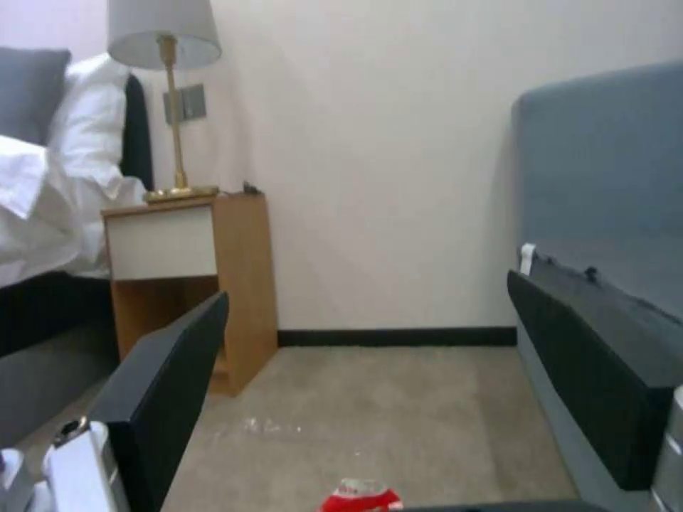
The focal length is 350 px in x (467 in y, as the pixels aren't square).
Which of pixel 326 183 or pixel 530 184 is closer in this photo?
pixel 530 184

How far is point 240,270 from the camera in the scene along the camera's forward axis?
107.8 centimetres

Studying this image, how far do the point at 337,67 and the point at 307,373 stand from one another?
755 mm

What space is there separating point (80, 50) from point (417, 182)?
1.383 m

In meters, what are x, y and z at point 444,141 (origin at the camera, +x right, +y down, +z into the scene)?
(0.327, -0.260, 1.103)

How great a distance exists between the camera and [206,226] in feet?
3.159

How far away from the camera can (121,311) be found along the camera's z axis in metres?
1.087

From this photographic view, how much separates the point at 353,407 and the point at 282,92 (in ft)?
2.679

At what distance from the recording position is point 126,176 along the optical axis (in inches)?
51.14

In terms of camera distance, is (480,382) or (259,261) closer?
(480,382)

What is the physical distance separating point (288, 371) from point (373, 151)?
23.99 inches

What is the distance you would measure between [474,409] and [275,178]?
0.849 m

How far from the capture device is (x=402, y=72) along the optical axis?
3.639 feet

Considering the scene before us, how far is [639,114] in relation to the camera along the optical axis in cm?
82.1

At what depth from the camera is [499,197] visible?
1.081 meters

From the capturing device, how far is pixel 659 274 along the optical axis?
1.360 ft

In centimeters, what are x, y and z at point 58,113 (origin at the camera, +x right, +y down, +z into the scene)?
(-94.1, -34.6, 115.8)

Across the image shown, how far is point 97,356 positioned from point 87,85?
0.706 meters

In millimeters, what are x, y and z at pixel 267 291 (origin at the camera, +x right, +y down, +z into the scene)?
(-260, 105, 1239)

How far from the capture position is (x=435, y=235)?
1.143 metres
